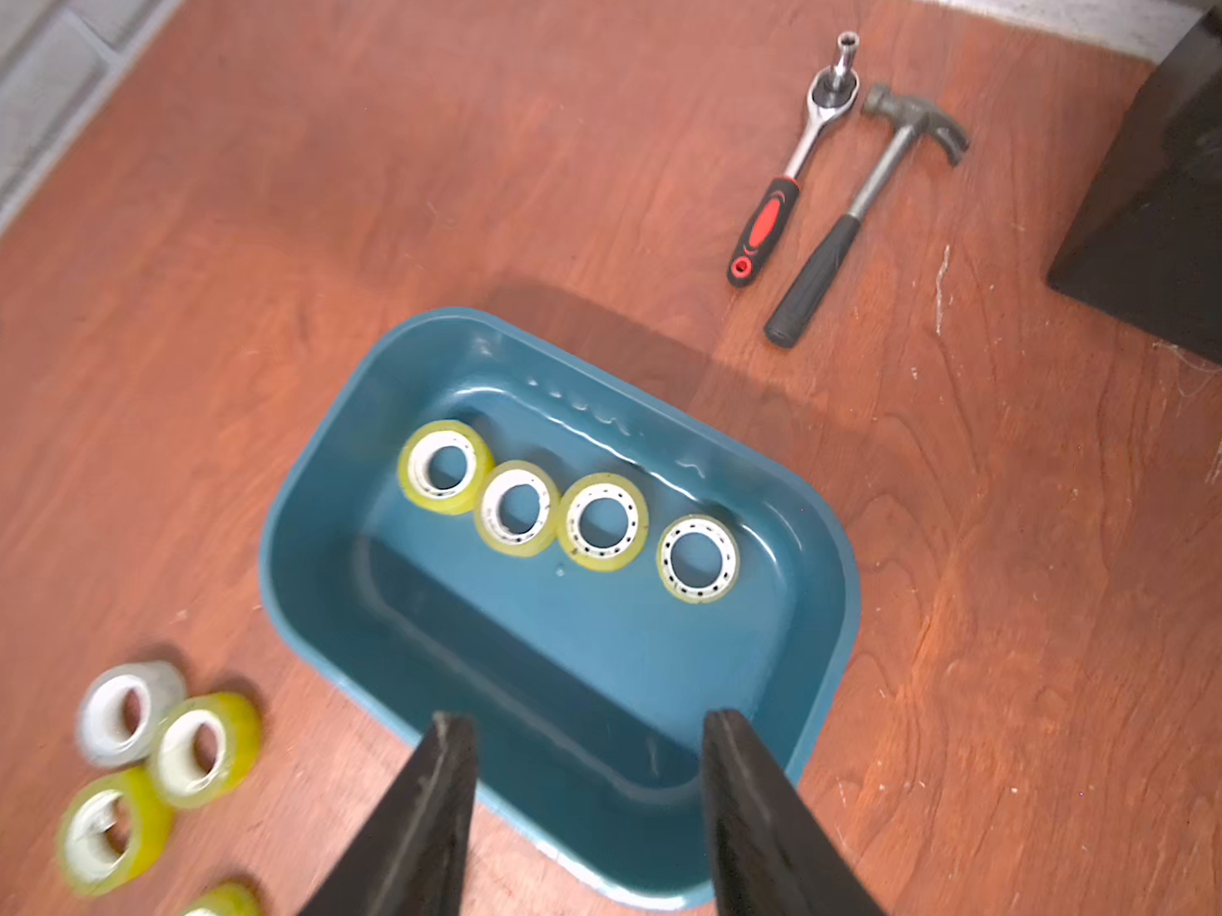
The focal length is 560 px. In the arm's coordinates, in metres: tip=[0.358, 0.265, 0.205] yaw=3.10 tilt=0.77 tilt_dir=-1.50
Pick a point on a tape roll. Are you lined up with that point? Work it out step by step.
Tape roll: at (94, 862)
Where the gripper would land if it went straight down: (644, 666)
Error right in the picture ≈ -0.275 m
Error up in the picture ≈ -0.091 m
Picture right, in the arm's axes = (cos(yaw), sin(yaw)) = (cos(3.10), sin(3.10)) = (-0.999, 0.042)
Picture up, in the arm's axes = (-sin(yaw), cos(yaw)) = (-0.042, -0.999)
Move = error right × picture right + error up × picture up = -0.275 × (-0.999, 0.042) + (-0.091) × (-0.042, -0.999) = (0.279, 0.079) m
New position = tip + move = (0.358, 0.265) + (0.279, 0.079) = (0.637, 0.344) m
Distance to move = √(0.279² + 0.079²) = 0.290 m
Lined up (within 0.02 m)? 0.290 ≥ 0.02, so no
